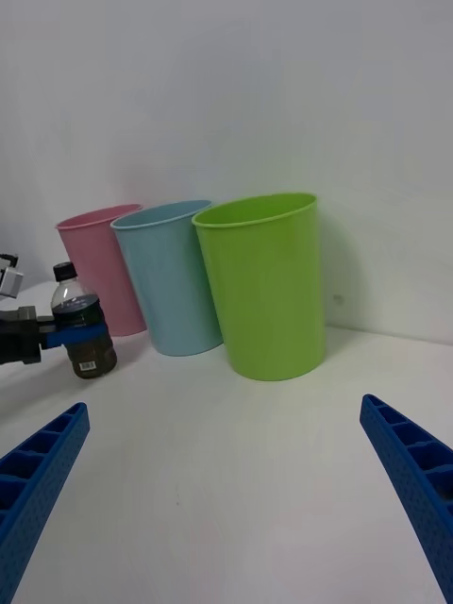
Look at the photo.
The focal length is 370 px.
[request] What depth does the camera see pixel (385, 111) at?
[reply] About 42.9 centimeters.
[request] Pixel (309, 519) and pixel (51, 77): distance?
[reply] Close to 88.6 centimeters.
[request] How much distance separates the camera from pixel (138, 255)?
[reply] Somewhere near 53.1 centimeters.
